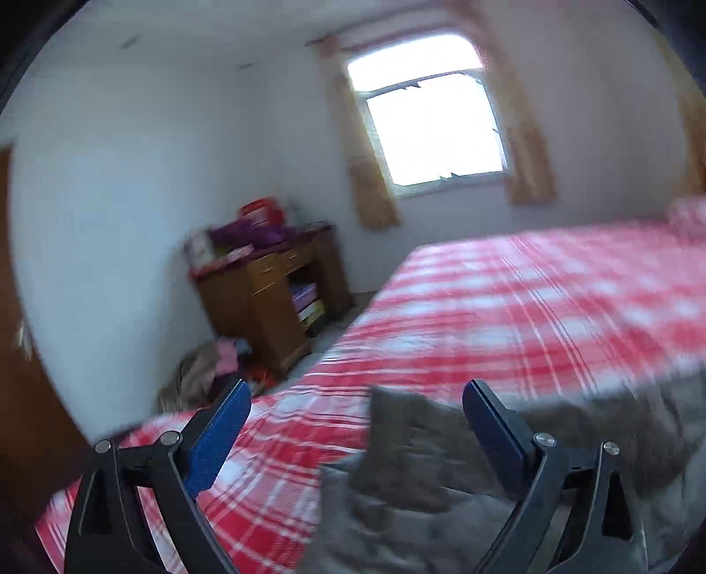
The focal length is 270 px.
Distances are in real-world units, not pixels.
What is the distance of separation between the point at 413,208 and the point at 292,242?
0.952 metres

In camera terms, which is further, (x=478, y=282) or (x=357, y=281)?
(x=357, y=281)

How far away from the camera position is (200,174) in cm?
167.0

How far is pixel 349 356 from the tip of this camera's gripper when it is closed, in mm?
408

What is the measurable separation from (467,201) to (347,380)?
1.820 m

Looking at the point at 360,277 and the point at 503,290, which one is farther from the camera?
the point at 360,277

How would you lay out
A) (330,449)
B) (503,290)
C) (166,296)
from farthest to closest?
1. (166,296)
2. (503,290)
3. (330,449)

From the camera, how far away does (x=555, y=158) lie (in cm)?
134.4

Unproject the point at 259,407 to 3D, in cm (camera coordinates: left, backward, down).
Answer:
(16.5, -43.3, 18.3)

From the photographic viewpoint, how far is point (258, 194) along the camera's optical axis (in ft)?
7.367

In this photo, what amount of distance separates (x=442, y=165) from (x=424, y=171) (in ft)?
0.506

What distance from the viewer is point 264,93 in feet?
6.648

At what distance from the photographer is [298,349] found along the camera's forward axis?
1.786 meters

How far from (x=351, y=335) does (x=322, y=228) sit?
1.670 metres

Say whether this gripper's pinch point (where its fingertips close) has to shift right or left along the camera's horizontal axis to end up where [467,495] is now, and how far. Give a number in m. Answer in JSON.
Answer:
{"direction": "right", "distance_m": 0.100}

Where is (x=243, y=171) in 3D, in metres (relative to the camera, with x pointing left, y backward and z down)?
(0.974, -2.061, -1.159)

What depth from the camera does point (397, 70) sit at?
159.7cm

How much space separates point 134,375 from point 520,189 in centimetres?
277.3

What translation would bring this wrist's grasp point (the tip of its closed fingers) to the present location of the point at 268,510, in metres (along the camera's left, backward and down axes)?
(0.095, -0.098, 0.197)

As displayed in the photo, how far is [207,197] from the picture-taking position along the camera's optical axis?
5.745 feet

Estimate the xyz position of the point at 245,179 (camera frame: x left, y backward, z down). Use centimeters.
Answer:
(95.3, -208.9, -108.3)

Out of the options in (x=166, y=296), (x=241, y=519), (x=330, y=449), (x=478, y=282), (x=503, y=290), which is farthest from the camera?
(x=166, y=296)

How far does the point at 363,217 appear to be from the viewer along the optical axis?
2079 mm

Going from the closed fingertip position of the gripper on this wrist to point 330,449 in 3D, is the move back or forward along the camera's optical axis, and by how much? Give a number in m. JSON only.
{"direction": "forward", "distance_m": 0.177}

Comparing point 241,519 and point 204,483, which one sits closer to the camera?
point 204,483

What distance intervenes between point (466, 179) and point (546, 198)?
0.624m

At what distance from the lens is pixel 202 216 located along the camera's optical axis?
171.2cm
